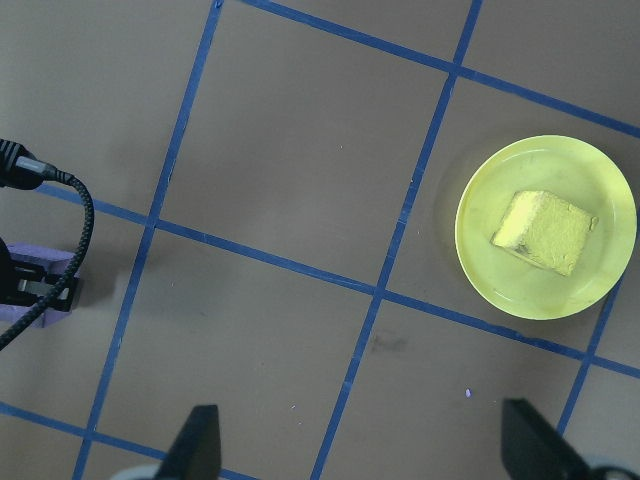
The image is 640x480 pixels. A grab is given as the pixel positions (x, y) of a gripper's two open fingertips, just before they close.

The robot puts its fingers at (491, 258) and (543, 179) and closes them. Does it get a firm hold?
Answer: Yes

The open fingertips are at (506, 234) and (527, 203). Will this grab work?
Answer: No

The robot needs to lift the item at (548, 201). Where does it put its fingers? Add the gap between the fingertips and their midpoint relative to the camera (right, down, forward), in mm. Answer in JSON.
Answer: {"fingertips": [[522, 272], [560, 192]], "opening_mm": 85, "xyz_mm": [211, -7, 448]}

